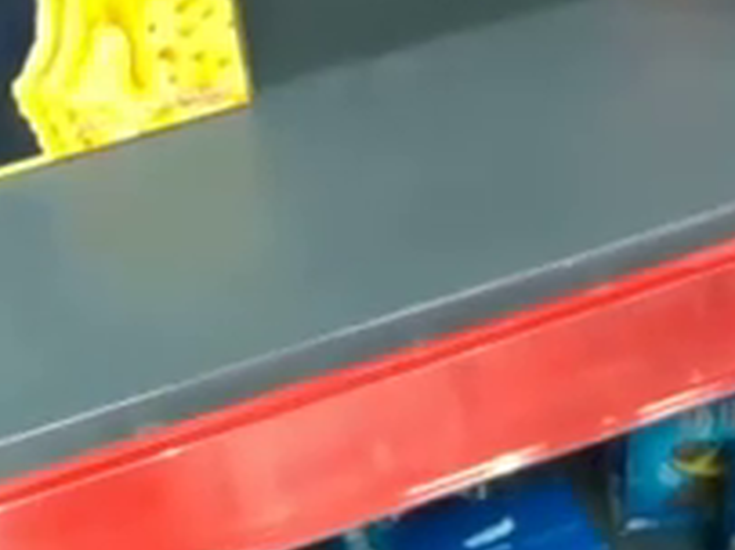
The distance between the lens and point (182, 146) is 37.4 cm.
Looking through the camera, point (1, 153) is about 36.2 cm away.
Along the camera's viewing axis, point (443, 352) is 30.7 cm out.
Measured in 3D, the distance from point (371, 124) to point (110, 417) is 13.7 cm.
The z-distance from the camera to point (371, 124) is 37.6 cm.
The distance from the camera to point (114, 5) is 34.8 cm.
